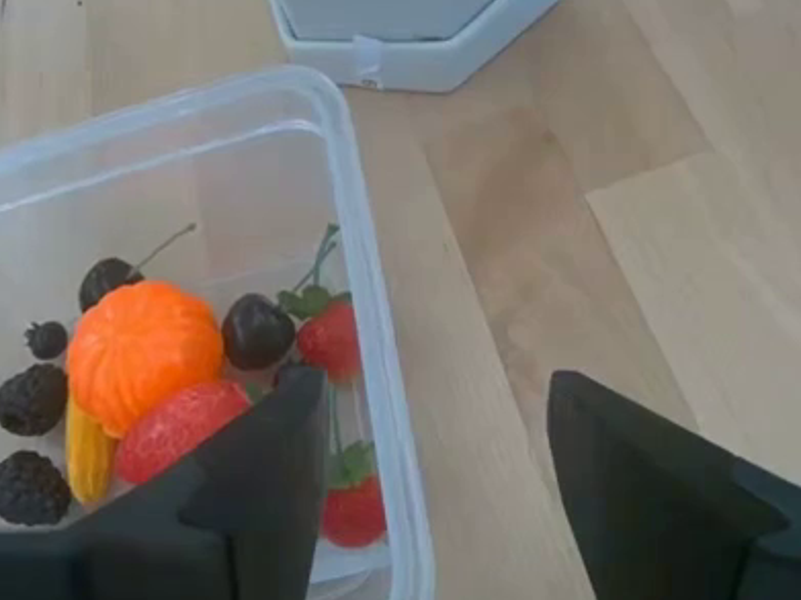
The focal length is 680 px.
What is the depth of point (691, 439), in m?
0.08
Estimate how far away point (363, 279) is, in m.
0.15
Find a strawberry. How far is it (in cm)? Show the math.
Position in the image: (205, 404)
Edge pixels: (117, 470), (234, 383)
Span in pixels = sqrt((234 - 117)**2 + (470 - 383)**2) = 146 px
Real span ~ 4.0 cm
Depth = focal length * real span / span in pixels = 680 * 4.0 / 146 = 18.6 cm
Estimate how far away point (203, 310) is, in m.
0.21
